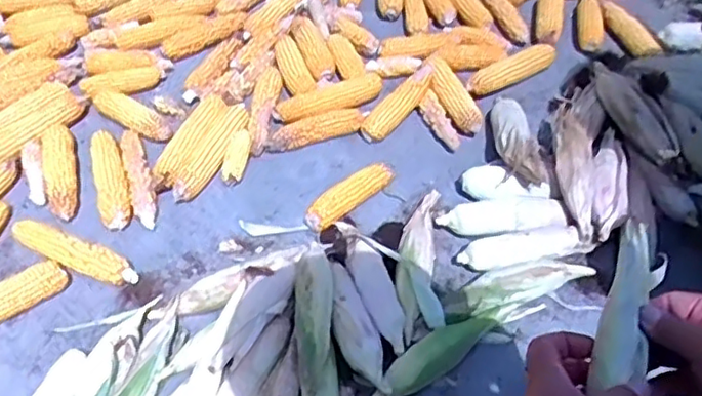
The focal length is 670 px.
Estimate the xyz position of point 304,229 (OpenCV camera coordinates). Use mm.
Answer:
(-74, 50, 1088)

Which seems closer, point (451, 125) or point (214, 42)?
point (451, 125)

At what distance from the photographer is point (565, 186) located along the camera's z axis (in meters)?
1.067

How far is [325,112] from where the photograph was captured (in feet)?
4.026

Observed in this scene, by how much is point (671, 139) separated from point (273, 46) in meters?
0.760

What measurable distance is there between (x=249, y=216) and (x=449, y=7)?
63.1 cm

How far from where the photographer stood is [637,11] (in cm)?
153.4

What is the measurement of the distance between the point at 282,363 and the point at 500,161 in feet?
1.630

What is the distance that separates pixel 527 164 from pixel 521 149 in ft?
0.089

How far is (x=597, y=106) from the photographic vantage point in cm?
126.6

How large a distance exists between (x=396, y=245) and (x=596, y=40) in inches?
27.07

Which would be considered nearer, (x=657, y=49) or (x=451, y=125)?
(x=451, y=125)

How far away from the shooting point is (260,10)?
138.6 centimetres

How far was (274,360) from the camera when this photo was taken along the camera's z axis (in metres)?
0.909

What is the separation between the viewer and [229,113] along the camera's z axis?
117.0cm

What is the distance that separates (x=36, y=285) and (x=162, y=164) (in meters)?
0.276

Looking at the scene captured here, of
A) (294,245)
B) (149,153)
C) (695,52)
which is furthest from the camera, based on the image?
(695,52)

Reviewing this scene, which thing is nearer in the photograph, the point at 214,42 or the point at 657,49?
the point at 214,42

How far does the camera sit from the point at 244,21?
1.380m

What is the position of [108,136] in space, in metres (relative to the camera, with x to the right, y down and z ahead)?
(-0.424, -0.106, 1.183)

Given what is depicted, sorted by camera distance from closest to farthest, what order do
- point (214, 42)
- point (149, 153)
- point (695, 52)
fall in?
1. point (149, 153)
2. point (214, 42)
3. point (695, 52)

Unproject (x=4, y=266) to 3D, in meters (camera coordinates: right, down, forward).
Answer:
(-0.549, 0.108, 1.077)

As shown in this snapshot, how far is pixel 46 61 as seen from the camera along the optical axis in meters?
1.339
